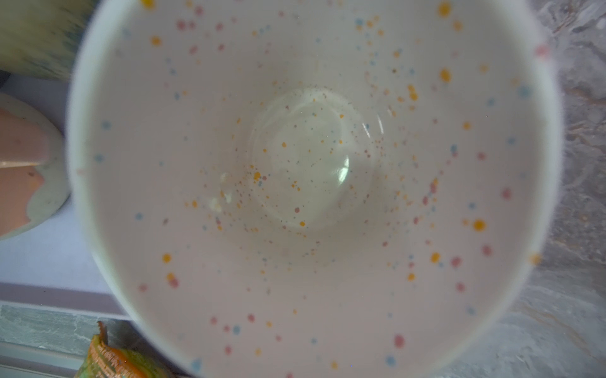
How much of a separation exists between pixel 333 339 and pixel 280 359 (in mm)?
15

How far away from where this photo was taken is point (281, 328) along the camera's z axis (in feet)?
0.20

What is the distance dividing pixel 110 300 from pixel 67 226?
6.0 centimetres

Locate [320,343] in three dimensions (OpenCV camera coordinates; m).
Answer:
(0.004, 0.040, 0.057)

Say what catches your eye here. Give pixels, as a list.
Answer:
- speckled white mug (311,180)

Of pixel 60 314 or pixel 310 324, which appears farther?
pixel 60 314

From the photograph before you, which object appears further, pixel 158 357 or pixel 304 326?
pixel 158 357

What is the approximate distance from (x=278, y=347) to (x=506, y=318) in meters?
0.16

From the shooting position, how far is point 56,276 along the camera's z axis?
0.518 ft

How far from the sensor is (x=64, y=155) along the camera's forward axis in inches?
5.45

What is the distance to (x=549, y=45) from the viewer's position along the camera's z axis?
0.397 ft

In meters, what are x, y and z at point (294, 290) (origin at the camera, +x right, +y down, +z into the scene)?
(-0.003, 0.035, 0.075)

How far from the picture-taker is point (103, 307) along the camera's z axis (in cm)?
14.7

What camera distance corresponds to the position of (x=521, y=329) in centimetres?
13.6

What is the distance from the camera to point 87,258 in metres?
0.15

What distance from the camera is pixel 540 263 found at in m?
0.13

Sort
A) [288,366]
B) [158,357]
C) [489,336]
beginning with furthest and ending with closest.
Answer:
[158,357]
[489,336]
[288,366]
